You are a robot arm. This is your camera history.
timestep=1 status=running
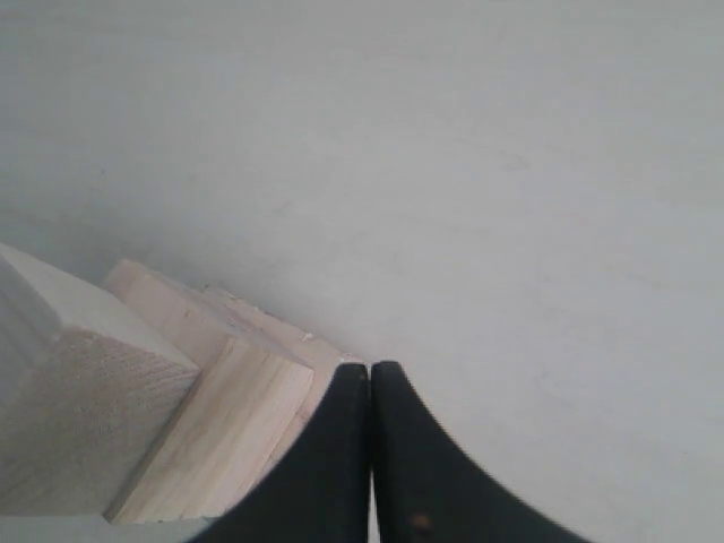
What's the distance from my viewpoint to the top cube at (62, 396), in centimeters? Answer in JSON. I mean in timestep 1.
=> {"value_cm": 13.1}
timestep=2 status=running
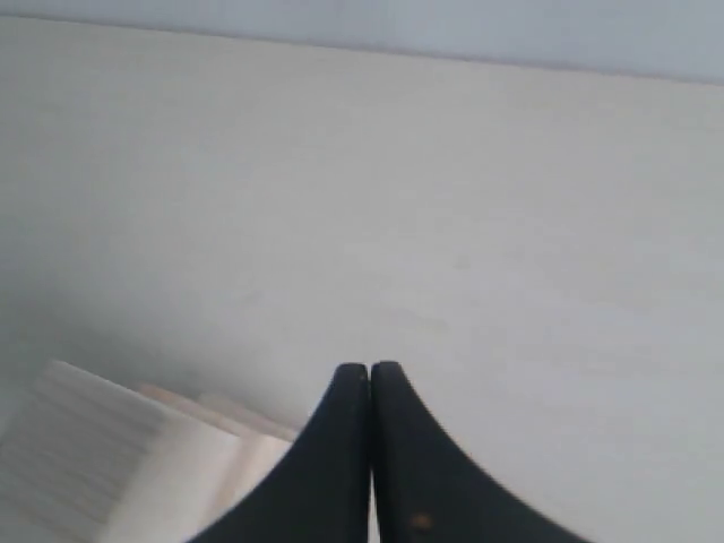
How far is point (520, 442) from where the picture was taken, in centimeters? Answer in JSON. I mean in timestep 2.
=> {"value_cm": 30.1}
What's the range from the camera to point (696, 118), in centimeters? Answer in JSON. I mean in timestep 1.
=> {"value_cm": 27.6}
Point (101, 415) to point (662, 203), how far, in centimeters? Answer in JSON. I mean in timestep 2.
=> {"value_cm": 31.2}
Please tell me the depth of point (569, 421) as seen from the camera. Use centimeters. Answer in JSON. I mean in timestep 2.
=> {"value_cm": 30.0}
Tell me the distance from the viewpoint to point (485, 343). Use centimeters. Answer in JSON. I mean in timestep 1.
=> {"value_cm": 27.4}
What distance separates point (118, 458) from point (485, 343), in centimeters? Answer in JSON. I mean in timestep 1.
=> {"value_cm": 17.7}
